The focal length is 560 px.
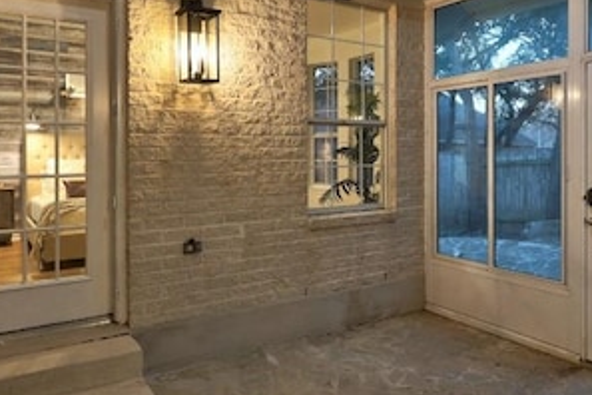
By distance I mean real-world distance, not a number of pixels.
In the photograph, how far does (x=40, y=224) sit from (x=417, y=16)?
3203mm

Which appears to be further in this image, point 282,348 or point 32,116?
point 282,348

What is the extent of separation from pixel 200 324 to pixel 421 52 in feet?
9.10

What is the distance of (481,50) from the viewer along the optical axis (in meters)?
4.13

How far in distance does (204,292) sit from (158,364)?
50 cm

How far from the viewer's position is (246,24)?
381 centimetres

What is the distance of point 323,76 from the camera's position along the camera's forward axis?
4.32 m

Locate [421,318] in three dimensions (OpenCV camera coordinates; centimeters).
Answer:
(105, 98, 454)

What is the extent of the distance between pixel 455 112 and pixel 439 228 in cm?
99

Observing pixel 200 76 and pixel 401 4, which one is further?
pixel 401 4

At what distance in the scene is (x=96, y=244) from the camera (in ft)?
11.9

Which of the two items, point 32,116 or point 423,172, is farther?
point 423,172

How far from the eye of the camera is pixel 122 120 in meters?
3.53

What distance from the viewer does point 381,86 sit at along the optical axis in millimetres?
4563

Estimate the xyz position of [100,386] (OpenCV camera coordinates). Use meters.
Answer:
(-1.01, 0.99, 3.24)

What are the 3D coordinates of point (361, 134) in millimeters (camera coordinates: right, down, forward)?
(567, -527, 4541)

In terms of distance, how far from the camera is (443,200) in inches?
181

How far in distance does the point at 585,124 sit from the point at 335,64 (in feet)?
6.36

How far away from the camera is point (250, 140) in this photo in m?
3.89

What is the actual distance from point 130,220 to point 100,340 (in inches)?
27.3

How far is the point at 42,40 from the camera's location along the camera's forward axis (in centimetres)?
342
